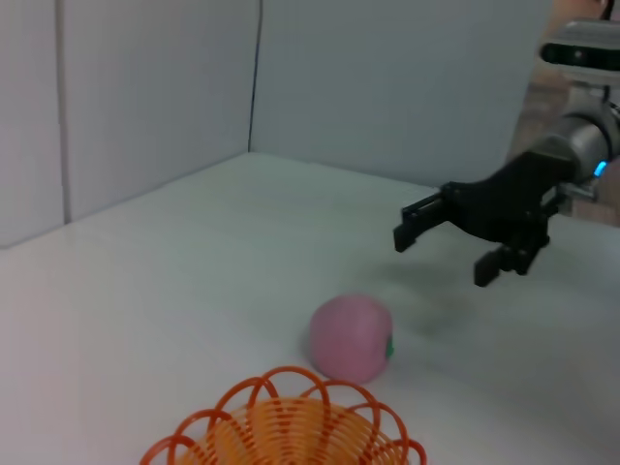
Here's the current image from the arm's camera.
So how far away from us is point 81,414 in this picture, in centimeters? ~34.5 centimeters
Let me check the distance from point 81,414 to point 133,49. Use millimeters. ~392 millimeters
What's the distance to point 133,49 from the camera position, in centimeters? ~60.3 centimeters
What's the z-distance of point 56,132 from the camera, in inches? ~21.2 inches
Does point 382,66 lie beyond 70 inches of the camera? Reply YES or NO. NO
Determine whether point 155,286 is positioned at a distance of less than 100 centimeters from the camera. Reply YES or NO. YES
